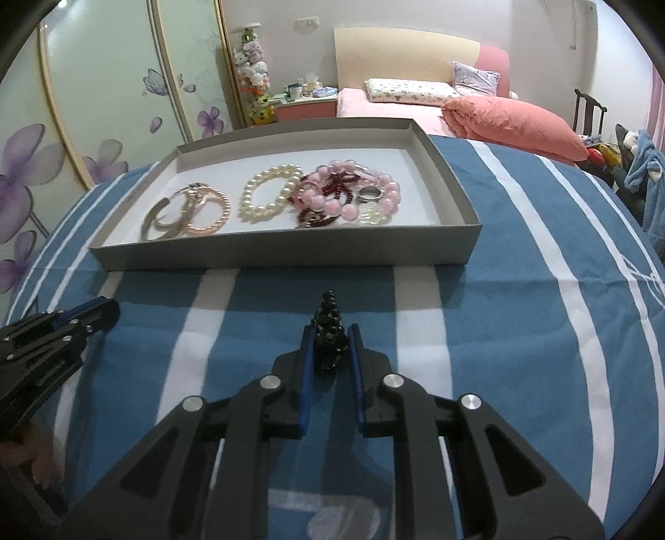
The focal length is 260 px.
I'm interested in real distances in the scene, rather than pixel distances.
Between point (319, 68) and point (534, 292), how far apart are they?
215.5 cm

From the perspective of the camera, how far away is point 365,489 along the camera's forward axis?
80 mm

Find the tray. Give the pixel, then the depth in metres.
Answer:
[283,252], 0.150 metres

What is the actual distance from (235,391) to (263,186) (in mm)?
186

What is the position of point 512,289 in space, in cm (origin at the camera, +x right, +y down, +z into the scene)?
(11.8, 1.2, 13.7)

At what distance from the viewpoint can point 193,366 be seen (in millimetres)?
123

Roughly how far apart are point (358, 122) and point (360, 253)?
20.3cm

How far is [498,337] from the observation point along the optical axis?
118mm

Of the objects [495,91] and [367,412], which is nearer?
[367,412]

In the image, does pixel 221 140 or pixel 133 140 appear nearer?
pixel 221 140

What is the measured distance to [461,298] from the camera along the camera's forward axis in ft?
0.450

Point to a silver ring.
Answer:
[369, 193]

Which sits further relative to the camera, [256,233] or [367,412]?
[256,233]

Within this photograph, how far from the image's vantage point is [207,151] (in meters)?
0.288

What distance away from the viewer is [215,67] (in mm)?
1302

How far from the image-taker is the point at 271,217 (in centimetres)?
19.8

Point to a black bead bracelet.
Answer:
[329,332]

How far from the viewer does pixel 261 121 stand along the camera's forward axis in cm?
172.9

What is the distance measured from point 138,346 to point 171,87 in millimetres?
1578

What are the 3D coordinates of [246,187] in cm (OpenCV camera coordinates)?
(-8.0, -7.9, 22.2)
